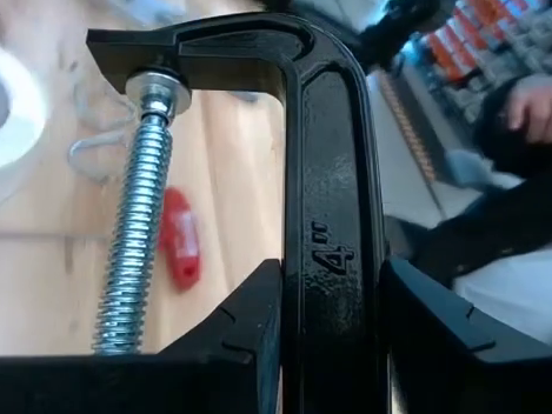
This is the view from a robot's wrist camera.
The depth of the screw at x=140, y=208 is 108 millimetres.
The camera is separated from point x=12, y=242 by 222 millimetres.
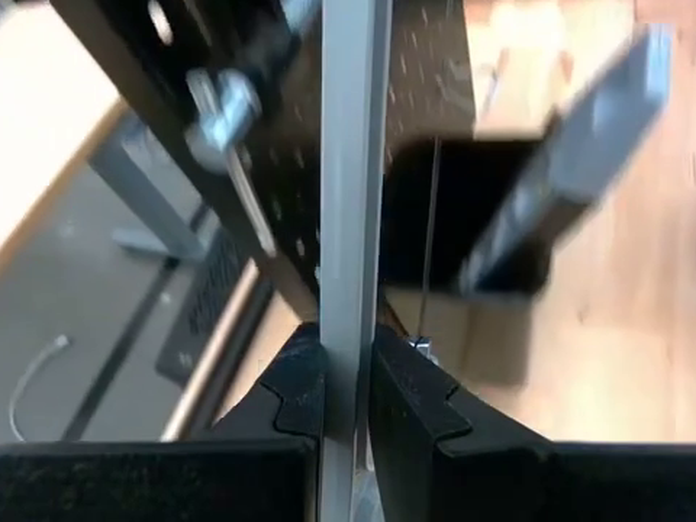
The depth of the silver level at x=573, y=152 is 156 millimetres.
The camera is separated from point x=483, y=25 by 594 millimetres.
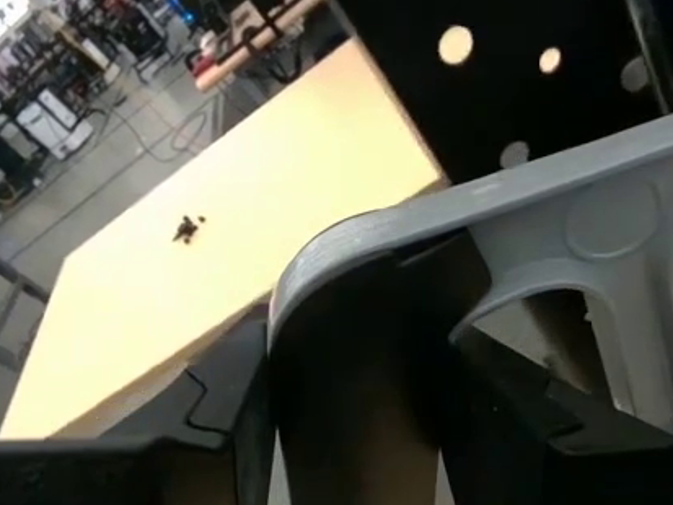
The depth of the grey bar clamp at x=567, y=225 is 93 millimetres.
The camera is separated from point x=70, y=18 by 4082 millimetres.
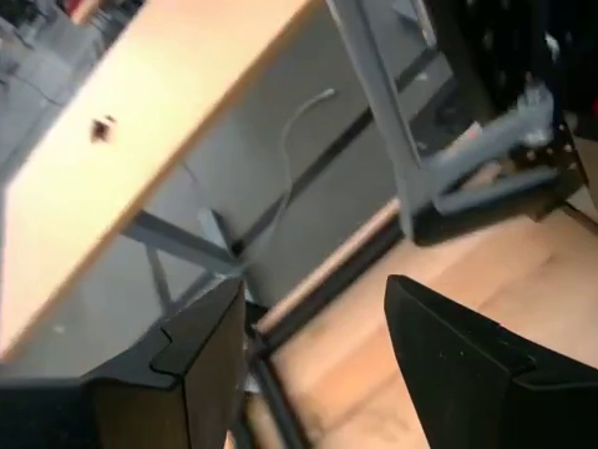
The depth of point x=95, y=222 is 864 millimetres.
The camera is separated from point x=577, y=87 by 206 millimetres.
